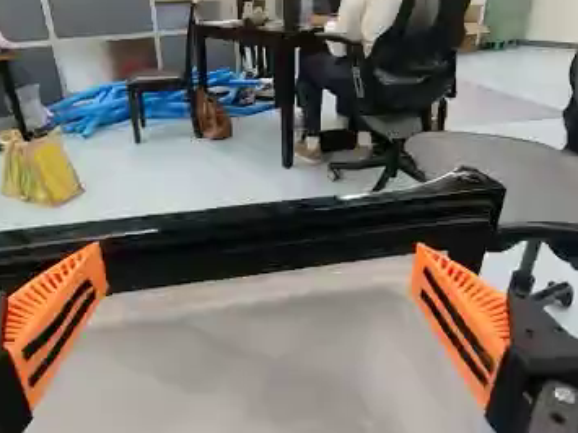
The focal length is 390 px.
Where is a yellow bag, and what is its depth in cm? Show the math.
Location: (38, 168)
Endpoints: (4, 167), (72, 167)
Size in pixels = 72 - 4 = 68 px
True size ≈ 34.3 cm
Distance = focal length × true size / size in pixels = 390 × 34.3 / 68 = 196.7 cm
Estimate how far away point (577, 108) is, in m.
1.00
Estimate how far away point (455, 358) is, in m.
0.14
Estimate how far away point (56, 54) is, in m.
3.18
